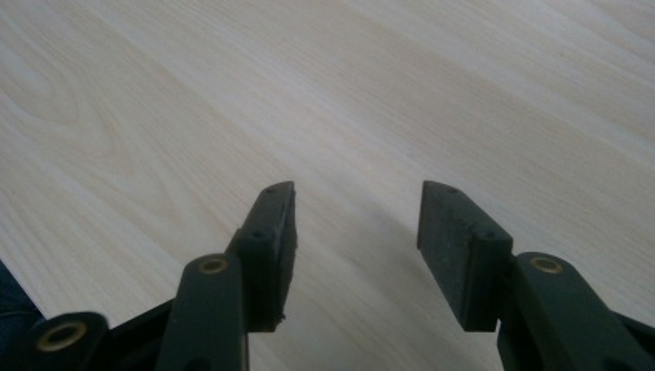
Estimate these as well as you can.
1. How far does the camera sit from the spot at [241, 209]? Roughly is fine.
14 cm
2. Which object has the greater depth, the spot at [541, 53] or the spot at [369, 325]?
the spot at [541, 53]
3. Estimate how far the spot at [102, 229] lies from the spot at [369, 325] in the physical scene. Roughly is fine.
12 cm
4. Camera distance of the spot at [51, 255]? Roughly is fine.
14 cm
